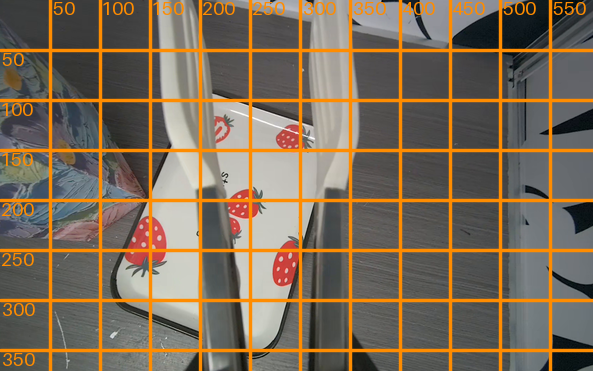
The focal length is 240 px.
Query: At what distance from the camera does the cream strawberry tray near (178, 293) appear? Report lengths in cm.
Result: 34.7 cm
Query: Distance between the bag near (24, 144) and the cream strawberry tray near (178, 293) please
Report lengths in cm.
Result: 24.6 cm
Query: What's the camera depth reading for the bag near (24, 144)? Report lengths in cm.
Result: 20.0 cm
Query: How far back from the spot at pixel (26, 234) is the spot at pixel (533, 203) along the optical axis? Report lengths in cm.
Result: 17.5 cm
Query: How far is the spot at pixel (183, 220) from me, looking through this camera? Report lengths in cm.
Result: 37.2 cm
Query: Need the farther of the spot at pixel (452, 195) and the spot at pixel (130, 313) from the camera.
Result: the spot at pixel (452, 195)
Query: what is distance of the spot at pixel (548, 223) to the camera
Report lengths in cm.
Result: 41.0 cm
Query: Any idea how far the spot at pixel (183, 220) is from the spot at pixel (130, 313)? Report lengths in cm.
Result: 15.0 cm
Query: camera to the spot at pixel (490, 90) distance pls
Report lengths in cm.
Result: 46.6 cm
